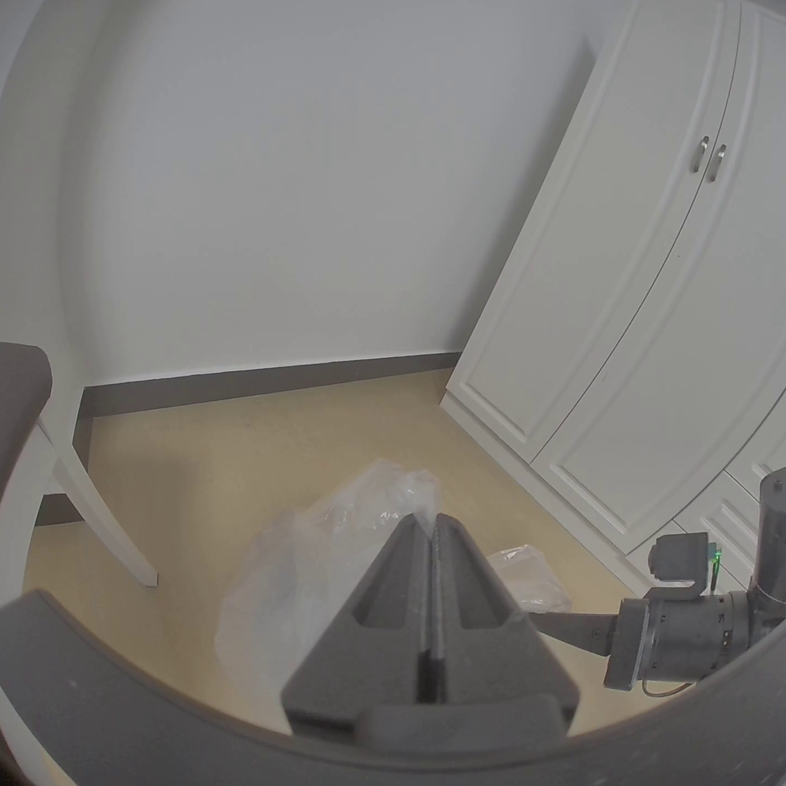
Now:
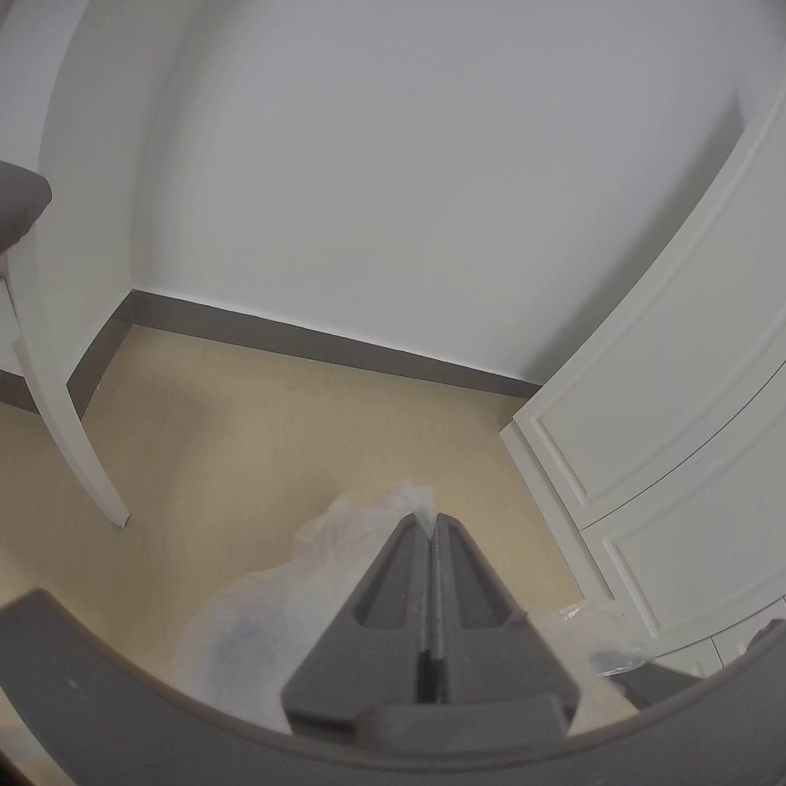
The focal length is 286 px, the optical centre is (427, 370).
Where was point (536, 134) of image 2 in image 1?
[391, 144]
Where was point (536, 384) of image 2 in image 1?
[458, 351]
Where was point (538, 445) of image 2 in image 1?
[473, 404]
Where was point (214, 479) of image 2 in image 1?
[213, 520]
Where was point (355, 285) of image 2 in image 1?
[273, 321]
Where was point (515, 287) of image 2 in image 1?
[412, 277]
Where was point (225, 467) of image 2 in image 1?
[219, 507]
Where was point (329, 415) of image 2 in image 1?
[288, 436]
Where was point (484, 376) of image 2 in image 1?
[413, 359]
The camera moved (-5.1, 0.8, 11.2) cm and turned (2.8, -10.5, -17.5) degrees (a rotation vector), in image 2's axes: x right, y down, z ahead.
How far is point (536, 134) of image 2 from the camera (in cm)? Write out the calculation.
In image 1: (391, 144)
Lens distortion: too large to triangulate
Depth by eye ≈ 48.3 cm
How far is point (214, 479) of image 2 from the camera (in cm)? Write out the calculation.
In image 1: (213, 520)
Lens distortion: too large to triangulate
Depth by eye ≈ 38.6 cm
